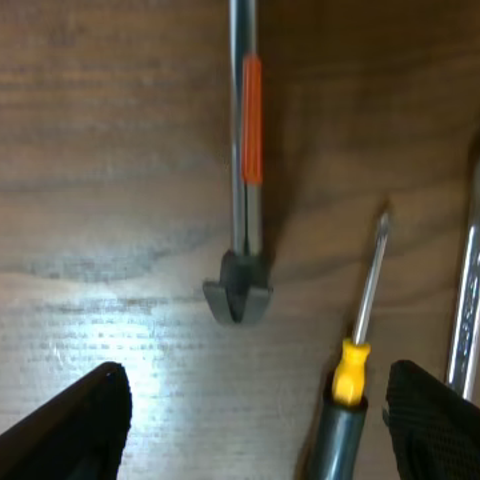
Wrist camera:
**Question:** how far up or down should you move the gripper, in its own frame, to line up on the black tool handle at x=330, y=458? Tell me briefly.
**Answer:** Just 8 cm down.

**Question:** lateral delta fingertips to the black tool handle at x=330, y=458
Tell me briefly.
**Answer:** Approximately 3 cm to the right.

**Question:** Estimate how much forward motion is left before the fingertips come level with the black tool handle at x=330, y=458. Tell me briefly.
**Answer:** About 5 cm along the axis.

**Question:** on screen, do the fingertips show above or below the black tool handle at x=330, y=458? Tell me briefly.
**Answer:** In the camera image, the fingertips are above the black tool handle at x=330, y=458.

